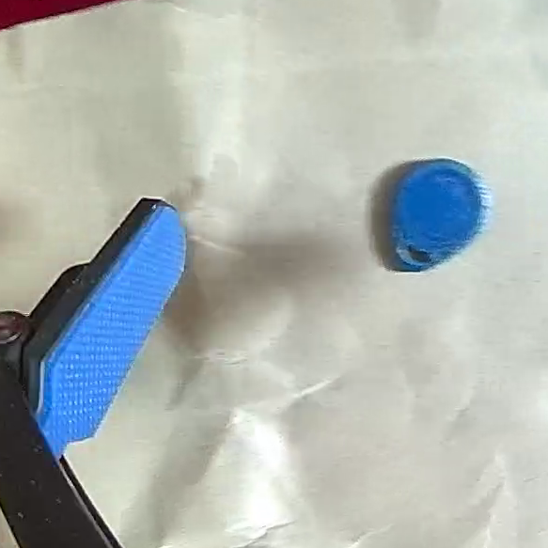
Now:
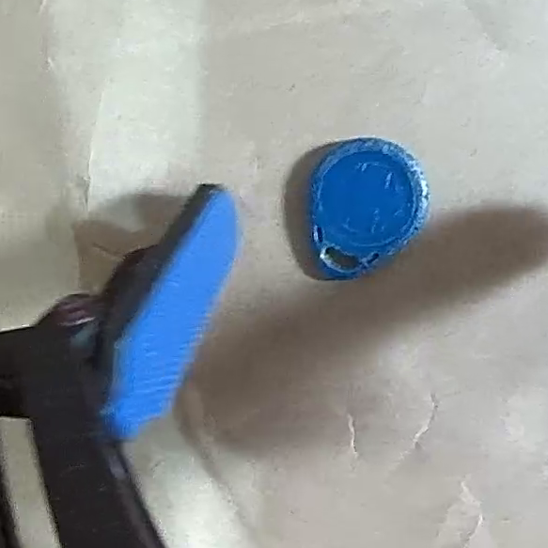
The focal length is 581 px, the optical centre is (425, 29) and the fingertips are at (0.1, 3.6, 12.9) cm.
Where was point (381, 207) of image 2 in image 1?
[452, 214]
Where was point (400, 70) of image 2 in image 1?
[473, 105]
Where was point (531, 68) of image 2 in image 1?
out of view
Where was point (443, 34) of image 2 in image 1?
[508, 79]
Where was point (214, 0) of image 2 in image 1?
[322, 37]
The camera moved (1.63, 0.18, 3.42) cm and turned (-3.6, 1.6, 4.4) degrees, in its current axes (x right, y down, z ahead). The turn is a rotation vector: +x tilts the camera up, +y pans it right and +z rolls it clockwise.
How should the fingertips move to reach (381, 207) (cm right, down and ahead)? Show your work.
In image 1: (452, 214)
Lens distortion: small
With the camera's turn undone = (452, 214) rotated by (3.6, -1.6, -4.4) degrees = (448, 172)
Shift in x = 448 - 381 = 67 px
Pixels from centre = 448 - 425 = 23 px
Depth = (focal length × move right - pixels from centre × move ahead) / shift = (581 × 1.63 - 23 × 3.42) / 67 = (947.03 - 78.66) / 67 = 868.37 / 67 = 13.0 cm
Right of the camera = (x - centre x) × depth / focal length = (381 - 425) × 13.0 / 581 = -1.0 cm
Down from the camera = (y - centre y) × depth / focal length = (207 - 29) × 13.0 / 581 = 4.0 cm
Offset = (right, down, depth) - fingertips = (-1.0, 4.0, 13.0) - (0.1, 3.6, 12.9) = (-1.1, 0.4, 0.1) cm
Between the fingers? yes
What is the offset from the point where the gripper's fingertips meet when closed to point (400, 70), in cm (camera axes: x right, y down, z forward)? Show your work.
In image 1: (473, 105)
Lens distortion: small
With the camera's turn undone = (473, 105) rotated by (3.6, -1.6, -4.4) degrees = (461, 65)
Shift in x = 461 - 400 = 61 px
Pixels from centre = 461 - 425 = 36 px
Depth = (focal length × move right - pixels from centre × move ahead) / shift = (581 × 1.63 - 36 × 3.42) / 61 = (947.03 - 123.12) / 61 = 823.91 / 61 = 13.5 cm
Right of the camera = (x - centre x) × depth / focal length = (400 - 425) × 13.5 / 581 = -0.6 cm
Down from the camera = (y - centre y) × depth / focal length = (70 - 29) × 13.5 / 581 = 1.0 cm
Offset = (right, down, depth) - fingertips = (-0.6, 1.0, 13.5) - (0.1, 3.6, 12.9) = (-0.7, -2.6, 0.6) cm
Between the fingers? no
